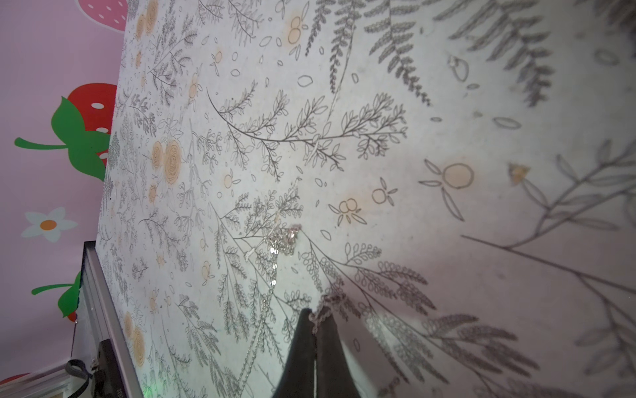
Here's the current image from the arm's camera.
Q: Let me know the depth of the spot at (367, 245). Report lengths in cm.
A: about 9.4 centimeters
Q: Camera distance of the spot at (299, 353)? Report lengths in cm.
A: about 7.0 centimeters
Q: Is it the spot at (152, 157) or the spot at (347, 45) that's closer to the camera?
A: the spot at (347, 45)
Q: Which object lies further away from the lens, the spot at (154, 34) or the spot at (380, 169)?
A: the spot at (154, 34)
Q: Determine the distance from the spot at (347, 45) to the spot at (152, 157). Report lengths in cm.
A: about 24.1 centimeters
Q: camera to the spot at (331, 98) distance pls
Report lengths in cm.
A: about 10.7 centimeters
